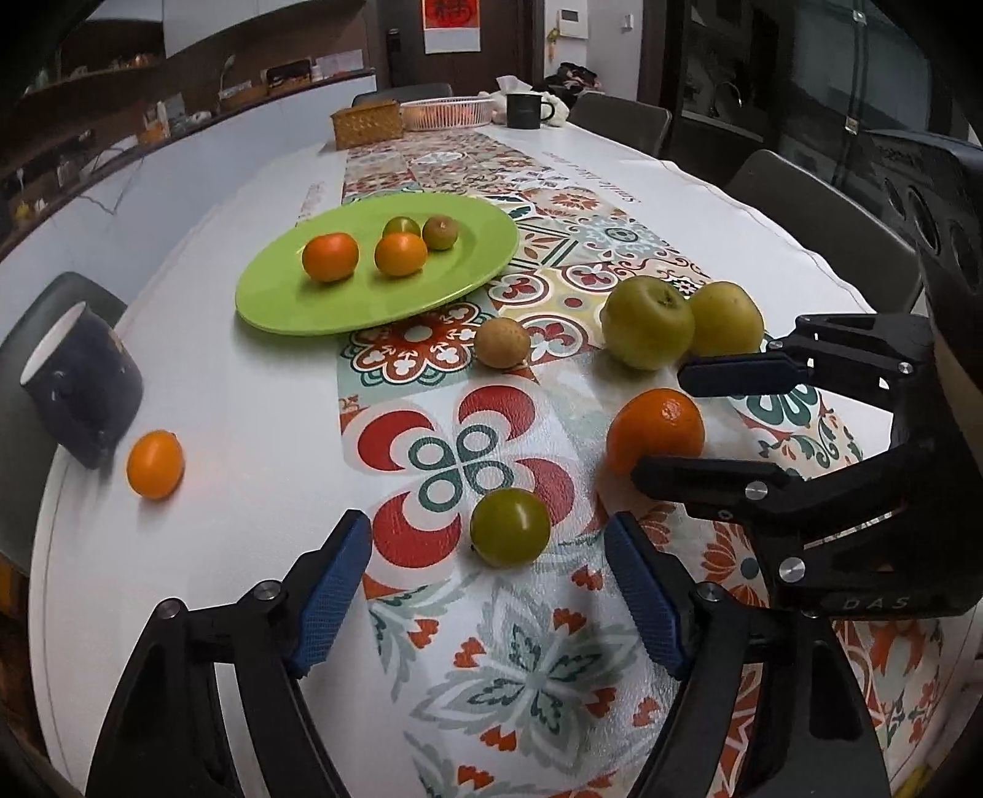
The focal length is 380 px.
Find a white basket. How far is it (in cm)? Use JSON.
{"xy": [446, 114], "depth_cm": 68.5}
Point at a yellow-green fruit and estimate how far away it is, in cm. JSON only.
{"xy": [725, 320], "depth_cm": 16.1}
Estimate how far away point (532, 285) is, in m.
0.241
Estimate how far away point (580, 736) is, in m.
0.090
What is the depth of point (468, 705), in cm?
9.9
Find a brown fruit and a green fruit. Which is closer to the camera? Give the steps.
Brown fruit: pixel (502, 342), depth ≈ 17.7 cm
Green fruit: pixel (510, 526), depth ≈ 11.7 cm
Compare the depths: 11.7 < 17.7
Answer: green fruit
